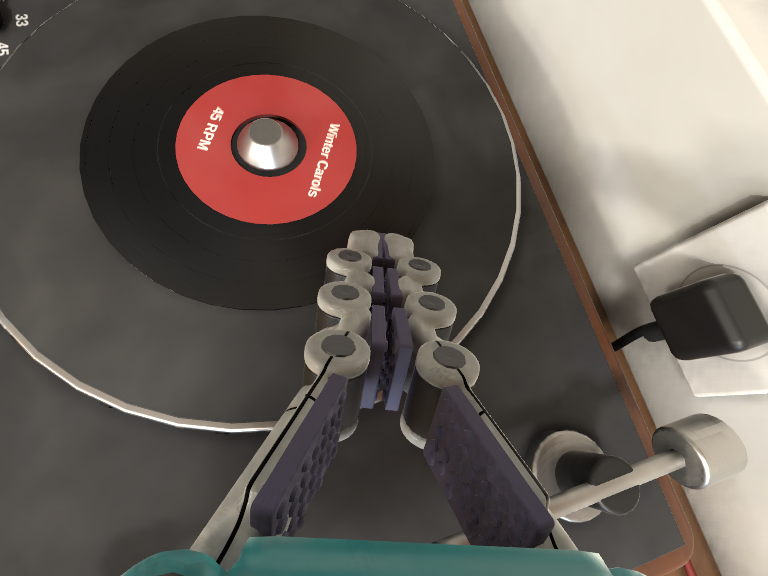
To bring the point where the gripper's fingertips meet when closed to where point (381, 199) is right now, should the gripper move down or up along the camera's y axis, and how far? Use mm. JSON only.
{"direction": "up", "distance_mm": 41}

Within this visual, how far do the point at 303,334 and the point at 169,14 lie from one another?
19.7cm

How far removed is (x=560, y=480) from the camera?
0.590 feet

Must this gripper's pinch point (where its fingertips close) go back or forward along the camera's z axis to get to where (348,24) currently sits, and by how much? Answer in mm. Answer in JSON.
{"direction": "forward", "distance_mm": 93}

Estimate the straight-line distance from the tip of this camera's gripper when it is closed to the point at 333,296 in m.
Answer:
0.04

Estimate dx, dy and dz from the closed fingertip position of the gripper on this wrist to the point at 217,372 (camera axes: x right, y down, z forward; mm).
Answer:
(-69, 40, 23)

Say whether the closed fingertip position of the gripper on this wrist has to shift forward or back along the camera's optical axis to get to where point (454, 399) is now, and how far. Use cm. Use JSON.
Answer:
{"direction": "back", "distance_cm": 6.6}

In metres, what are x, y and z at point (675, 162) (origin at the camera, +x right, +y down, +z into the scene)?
(0.160, -0.069, 0.221)

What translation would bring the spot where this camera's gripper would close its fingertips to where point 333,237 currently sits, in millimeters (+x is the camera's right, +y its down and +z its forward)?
(-23, -21, 48)

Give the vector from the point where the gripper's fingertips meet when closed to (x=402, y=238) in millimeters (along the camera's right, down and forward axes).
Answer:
(9, -15, 4)

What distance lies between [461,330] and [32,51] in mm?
259

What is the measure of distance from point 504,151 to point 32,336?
244 mm

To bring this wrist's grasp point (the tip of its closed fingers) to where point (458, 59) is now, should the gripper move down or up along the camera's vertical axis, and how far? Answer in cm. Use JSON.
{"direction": "up", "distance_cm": 13.6}

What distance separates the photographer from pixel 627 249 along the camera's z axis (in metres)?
0.27

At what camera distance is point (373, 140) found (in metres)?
0.22

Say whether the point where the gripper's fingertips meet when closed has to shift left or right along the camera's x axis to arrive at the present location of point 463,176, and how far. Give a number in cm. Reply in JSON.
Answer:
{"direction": "right", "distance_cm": 4.6}

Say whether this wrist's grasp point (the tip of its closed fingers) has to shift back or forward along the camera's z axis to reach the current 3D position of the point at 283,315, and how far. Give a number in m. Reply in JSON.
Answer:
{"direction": "forward", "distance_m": 0.035}

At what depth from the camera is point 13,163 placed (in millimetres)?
187

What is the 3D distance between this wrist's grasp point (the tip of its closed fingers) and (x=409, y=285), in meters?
0.03

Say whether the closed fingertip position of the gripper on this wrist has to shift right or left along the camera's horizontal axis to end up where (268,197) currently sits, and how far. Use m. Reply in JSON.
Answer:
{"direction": "left", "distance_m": 0.055}
